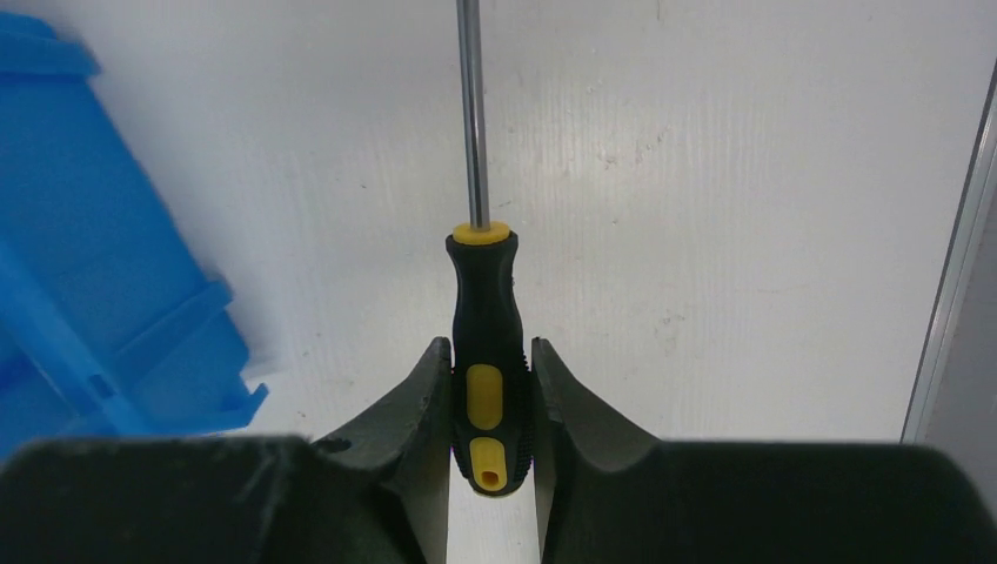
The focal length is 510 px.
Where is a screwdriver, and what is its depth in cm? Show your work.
Pixel: (493, 410)
Edges: (447, 249), (516, 247)
Apparent size = √((516 − 447)² + (249 − 247)²) = 69 px
Actual size ≈ 1.8 cm
Distance from the camera = focal length × actual size / apparent size = 510 × 1.8 / 69 = 13.3 cm
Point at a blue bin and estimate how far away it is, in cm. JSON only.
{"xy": [122, 347], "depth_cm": 22.2}
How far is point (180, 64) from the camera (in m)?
0.263
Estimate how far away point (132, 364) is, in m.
0.221
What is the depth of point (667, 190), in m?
0.302
